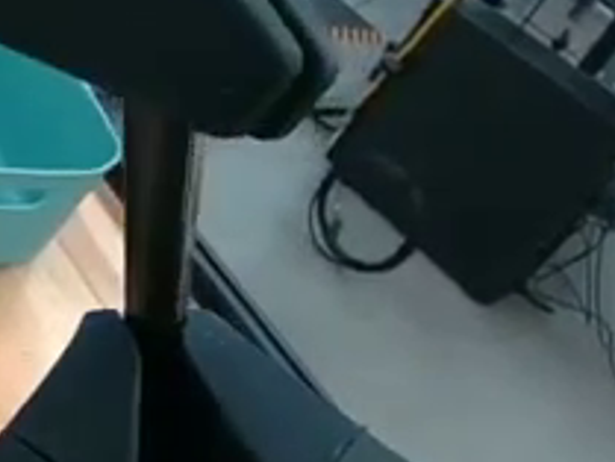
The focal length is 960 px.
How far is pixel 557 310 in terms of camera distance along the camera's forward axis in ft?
9.282

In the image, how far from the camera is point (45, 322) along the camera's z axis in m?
0.476

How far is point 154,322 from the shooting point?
0.321 feet

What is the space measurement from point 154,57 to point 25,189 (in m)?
0.369

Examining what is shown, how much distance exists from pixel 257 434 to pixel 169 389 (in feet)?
0.076

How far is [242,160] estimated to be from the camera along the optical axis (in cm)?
258.5

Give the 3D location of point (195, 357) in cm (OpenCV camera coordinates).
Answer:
(-1.1, 1.2, 9.2)

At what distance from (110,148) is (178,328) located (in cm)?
39.5

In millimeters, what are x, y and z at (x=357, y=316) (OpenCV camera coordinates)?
(101, 195, 2292)

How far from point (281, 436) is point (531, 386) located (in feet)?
8.048

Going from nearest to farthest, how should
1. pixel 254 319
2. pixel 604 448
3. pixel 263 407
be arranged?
pixel 263 407 → pixel 254 319 → pixel 604 448

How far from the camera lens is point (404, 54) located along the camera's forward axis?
99.11 inches

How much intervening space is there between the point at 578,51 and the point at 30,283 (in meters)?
2.729

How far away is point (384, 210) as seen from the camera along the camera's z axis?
2.618 m

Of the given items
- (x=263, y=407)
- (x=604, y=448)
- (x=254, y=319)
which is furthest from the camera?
(x=604, y=448)

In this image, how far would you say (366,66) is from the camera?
3.521 metres

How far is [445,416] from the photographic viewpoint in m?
2.171

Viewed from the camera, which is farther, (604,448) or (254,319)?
(604,448)

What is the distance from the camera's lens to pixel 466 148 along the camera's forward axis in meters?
2.501

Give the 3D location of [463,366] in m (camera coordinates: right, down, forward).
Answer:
(0.339, 0.309, 2.359)

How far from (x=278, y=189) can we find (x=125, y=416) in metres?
2.474
